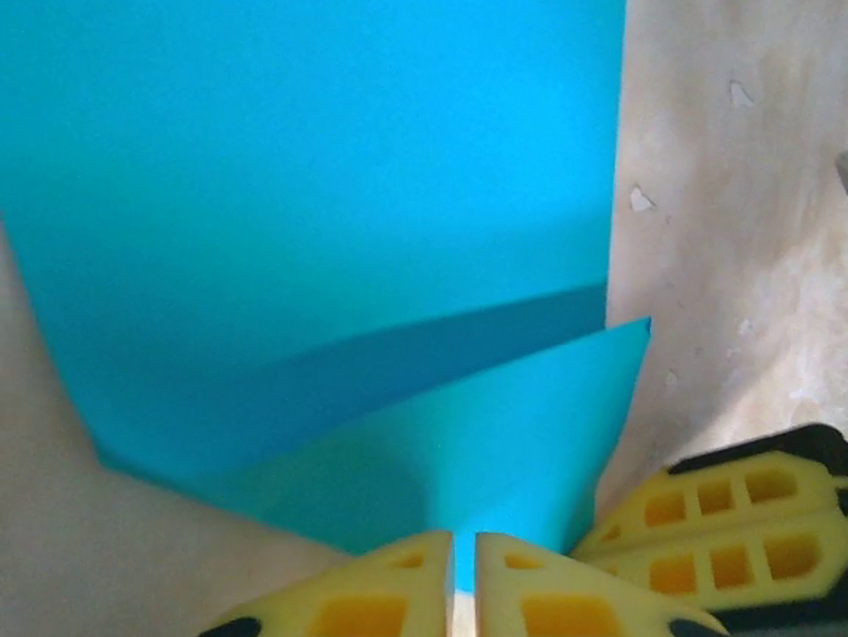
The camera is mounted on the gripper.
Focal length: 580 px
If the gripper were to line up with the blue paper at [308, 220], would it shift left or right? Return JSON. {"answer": "left"}
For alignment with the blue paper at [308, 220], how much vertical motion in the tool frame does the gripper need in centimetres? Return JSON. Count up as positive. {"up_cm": 5.4}
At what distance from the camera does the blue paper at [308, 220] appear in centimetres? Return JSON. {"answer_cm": 7.6}
